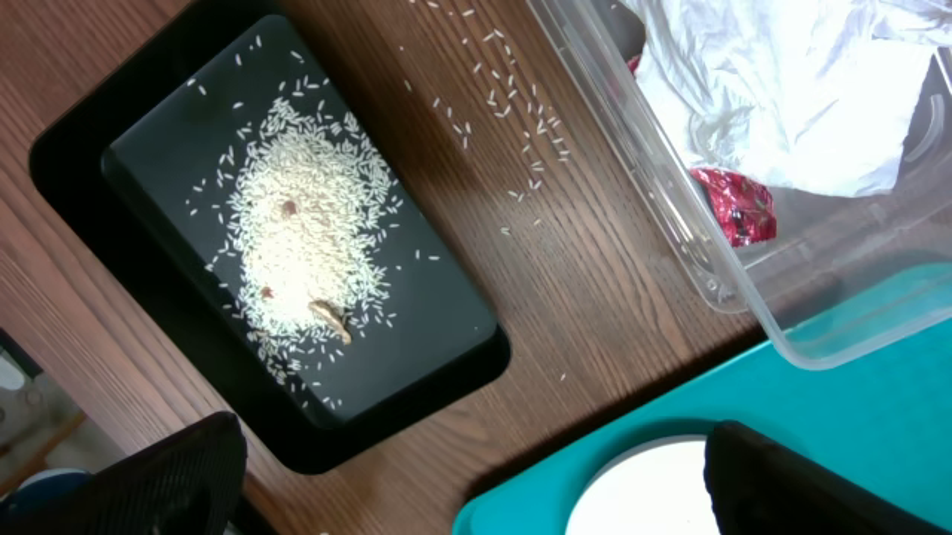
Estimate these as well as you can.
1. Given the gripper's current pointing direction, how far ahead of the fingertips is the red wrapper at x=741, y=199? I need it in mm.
Roughly 201 mm.
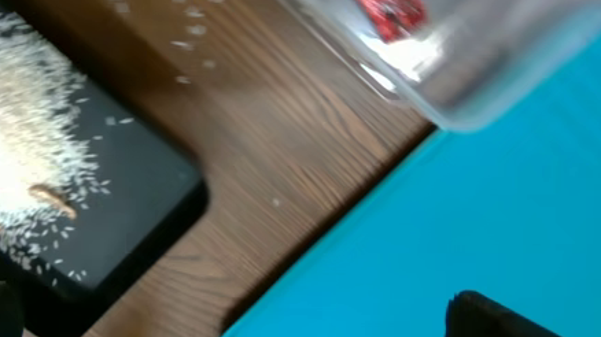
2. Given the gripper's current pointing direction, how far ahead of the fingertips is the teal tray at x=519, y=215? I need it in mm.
Roughly 215 mm.
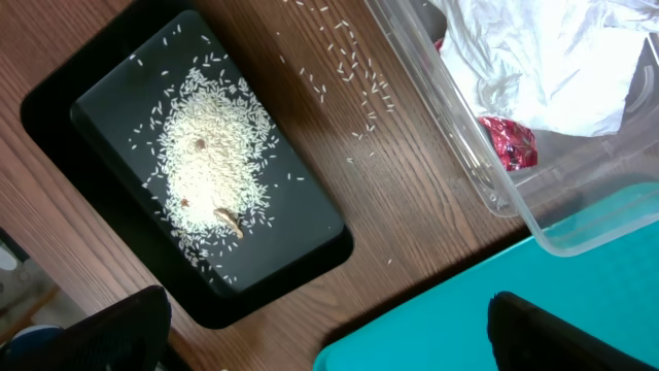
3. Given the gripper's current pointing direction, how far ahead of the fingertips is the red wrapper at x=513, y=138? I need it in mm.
Roughly 201 mm.
